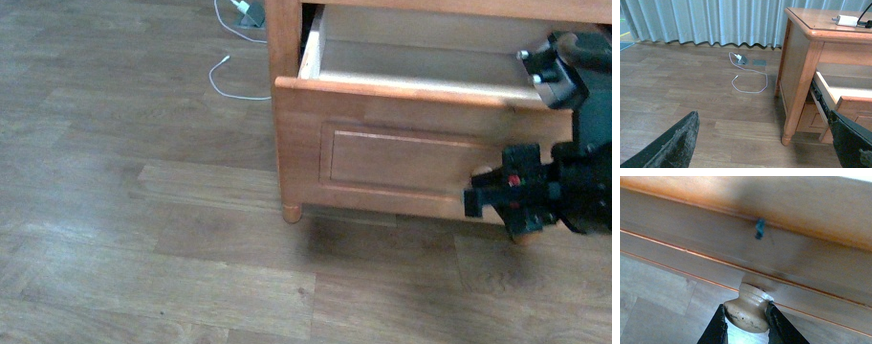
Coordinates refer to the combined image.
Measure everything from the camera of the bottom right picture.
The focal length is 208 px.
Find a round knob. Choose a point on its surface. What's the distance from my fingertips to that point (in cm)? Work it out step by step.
Where the fingertips would meet: pixel (741, 311), depth ≈ 10.0 cm
Round knob: pixel (748, 303), depth ≈ 9.1 cm
Forward = object depth − fingertip depth = 9.1 − 10.0 = -0.9 cm
Right of the fingertips ≈ 0.2 cm
Down from the fingertips ≈ -0.6 cm
Total distance = √(forward² + right² + down²) = √((-0.9)² + 0.2² + (-0.6)²) = 1.1 cm
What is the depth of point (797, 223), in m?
0.050
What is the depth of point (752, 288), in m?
0.089
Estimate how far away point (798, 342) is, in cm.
7.3
